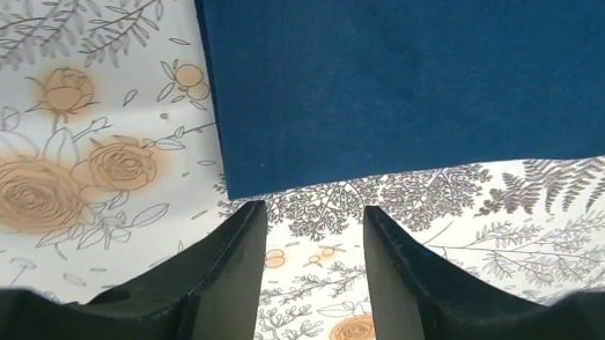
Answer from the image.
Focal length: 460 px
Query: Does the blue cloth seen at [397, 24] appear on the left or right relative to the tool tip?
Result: right
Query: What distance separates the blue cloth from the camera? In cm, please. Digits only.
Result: 17.4
